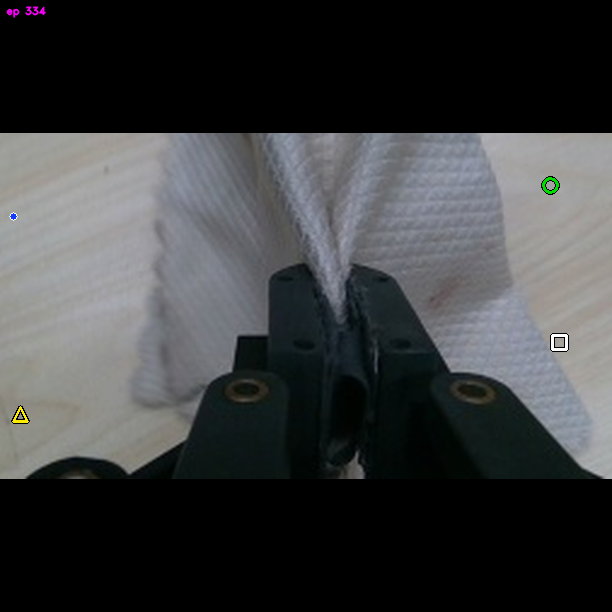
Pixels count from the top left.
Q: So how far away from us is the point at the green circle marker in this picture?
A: ~6.8 inches
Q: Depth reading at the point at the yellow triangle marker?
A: ~6.6 inches
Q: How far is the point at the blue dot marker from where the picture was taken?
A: ~7.1 inches
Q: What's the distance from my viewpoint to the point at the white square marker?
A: ~6.5 inches
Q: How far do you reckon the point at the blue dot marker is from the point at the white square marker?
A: ~7.4 inches
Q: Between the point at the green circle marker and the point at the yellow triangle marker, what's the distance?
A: ~7.4 inches
